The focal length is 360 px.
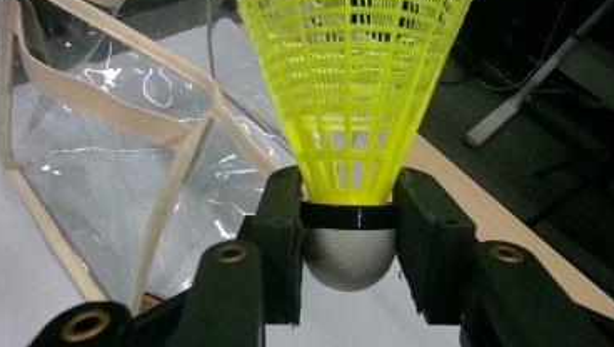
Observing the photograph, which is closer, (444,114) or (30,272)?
(30,272)

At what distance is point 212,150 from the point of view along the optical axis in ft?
1.314

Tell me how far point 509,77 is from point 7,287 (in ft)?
5.883

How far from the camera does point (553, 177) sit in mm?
1331

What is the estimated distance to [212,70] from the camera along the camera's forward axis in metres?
0.449

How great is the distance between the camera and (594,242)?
1.210 m

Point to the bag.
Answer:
[107,134]

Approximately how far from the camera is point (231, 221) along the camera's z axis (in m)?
0.363

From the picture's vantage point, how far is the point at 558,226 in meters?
1.219

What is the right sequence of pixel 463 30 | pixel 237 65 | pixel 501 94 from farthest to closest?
pixel 463 30, pixel 501 94, pixel 237 65

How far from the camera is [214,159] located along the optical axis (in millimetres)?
396

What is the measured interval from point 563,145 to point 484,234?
131.2cm

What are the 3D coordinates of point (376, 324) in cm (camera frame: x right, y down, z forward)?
(6.4, 14.0, 33.3)

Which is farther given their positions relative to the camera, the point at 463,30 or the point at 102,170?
the point at 463,30

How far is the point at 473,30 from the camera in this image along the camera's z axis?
65.45 inches

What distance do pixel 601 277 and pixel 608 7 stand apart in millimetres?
865

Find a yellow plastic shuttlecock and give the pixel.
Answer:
(352, 84)

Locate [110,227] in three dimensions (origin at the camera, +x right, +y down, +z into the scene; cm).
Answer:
(-18.0, 5.0, 33.8)

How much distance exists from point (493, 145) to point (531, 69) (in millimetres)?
532
